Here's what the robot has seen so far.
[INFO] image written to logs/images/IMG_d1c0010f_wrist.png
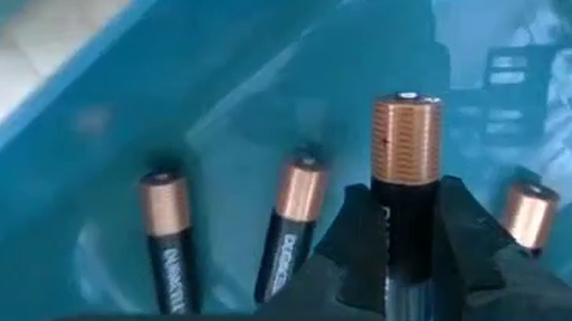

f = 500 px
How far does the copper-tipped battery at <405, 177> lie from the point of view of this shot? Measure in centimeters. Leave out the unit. 9.6
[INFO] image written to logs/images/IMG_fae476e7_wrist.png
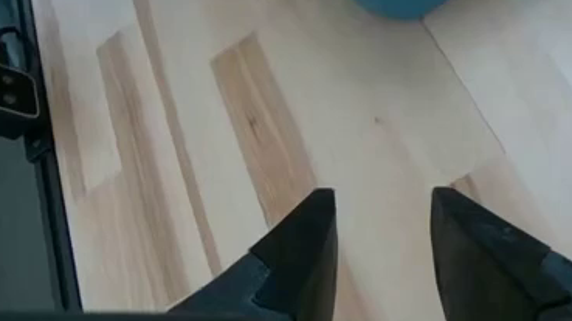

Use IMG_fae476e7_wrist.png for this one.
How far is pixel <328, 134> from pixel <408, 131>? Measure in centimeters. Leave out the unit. 4.7
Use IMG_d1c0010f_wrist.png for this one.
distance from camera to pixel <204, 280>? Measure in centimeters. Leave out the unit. 17.5
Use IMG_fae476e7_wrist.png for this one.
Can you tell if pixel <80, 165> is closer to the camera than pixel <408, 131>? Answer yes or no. no
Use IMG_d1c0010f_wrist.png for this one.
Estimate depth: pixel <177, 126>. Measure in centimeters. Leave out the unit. 15.2
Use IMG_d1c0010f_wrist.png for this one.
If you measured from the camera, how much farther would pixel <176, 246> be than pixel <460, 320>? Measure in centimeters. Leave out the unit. 9.7
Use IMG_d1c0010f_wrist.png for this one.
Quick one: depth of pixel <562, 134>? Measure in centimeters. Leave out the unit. 14.1
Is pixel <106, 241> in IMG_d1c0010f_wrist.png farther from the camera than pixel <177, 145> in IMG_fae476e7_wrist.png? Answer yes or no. no
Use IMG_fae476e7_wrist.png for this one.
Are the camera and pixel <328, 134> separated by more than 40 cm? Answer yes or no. no
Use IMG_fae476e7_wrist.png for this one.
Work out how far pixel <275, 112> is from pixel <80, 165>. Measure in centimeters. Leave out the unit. 15.9
